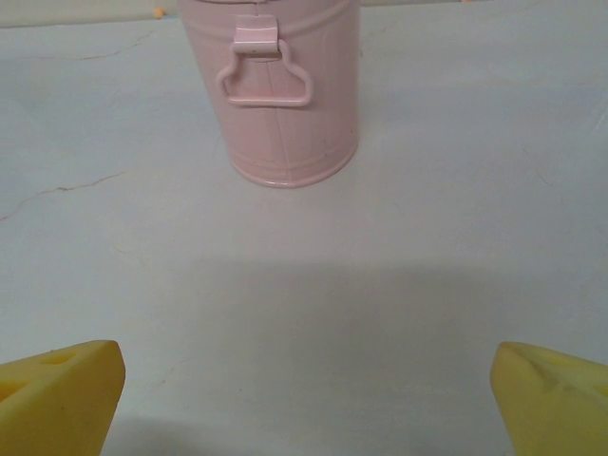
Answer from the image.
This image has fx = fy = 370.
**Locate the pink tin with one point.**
285,104

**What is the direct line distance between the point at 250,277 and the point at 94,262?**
The point at 250,277 and the point at 94,262 sit about 9.7 cm from each other.

